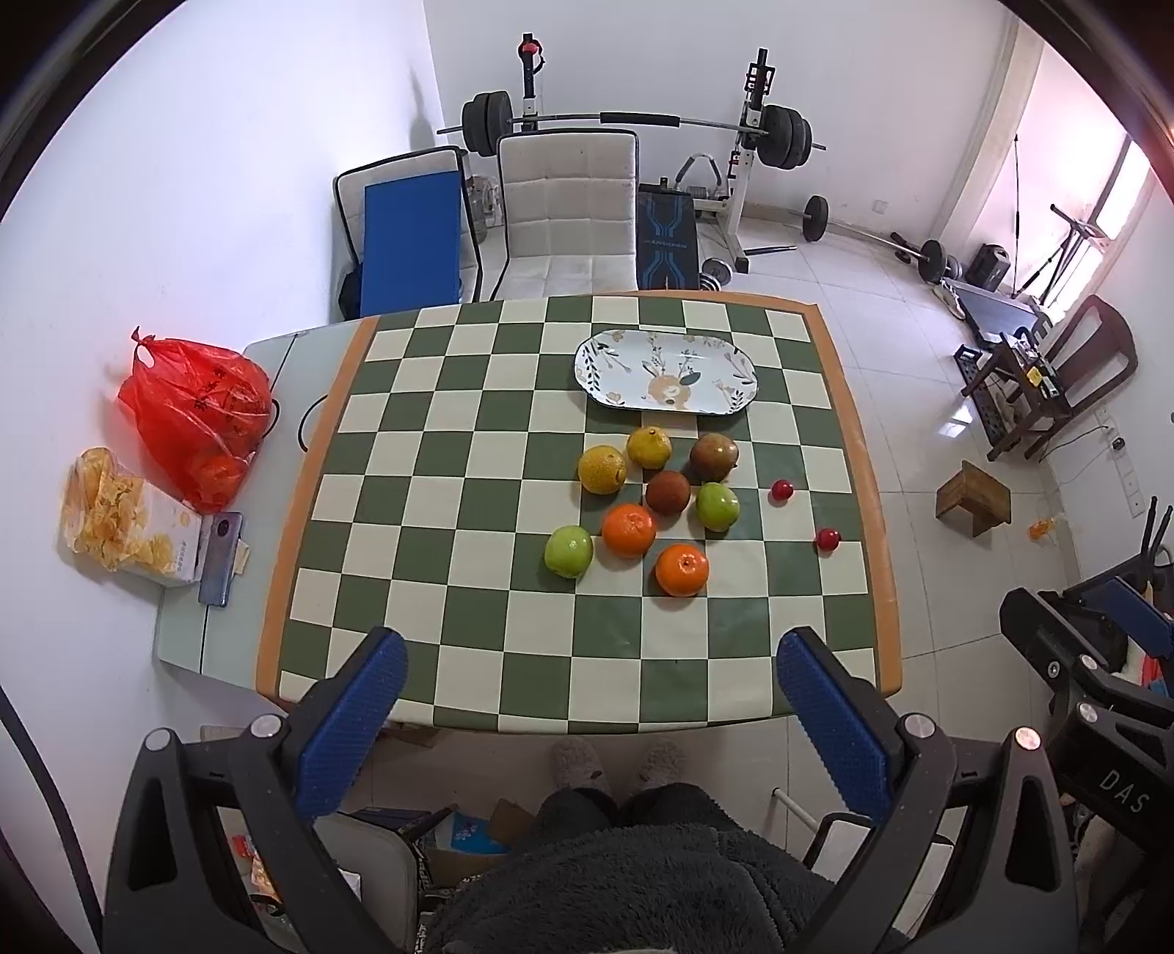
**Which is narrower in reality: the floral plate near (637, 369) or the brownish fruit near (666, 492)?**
the brownish fruit

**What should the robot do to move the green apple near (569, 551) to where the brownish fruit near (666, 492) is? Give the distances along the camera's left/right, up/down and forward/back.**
right 4.6 in, up 2.7 in and forward 0.9 in

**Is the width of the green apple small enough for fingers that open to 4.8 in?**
yes

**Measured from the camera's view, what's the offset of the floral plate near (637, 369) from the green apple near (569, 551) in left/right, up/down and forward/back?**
right 3.9 in, up 10.2 in and forward 6.2 in

